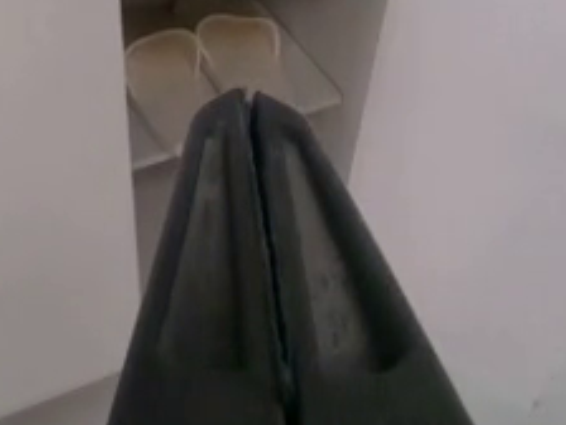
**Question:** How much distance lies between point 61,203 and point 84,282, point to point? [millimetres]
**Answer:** 105 mm

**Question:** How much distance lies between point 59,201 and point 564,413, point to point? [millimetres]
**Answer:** 677 mm

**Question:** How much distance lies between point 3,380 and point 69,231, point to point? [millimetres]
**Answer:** 201 mm

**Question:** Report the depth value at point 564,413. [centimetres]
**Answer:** 102.5 cm

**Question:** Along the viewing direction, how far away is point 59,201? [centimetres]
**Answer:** 64.4 cm

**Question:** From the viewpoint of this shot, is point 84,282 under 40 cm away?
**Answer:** no

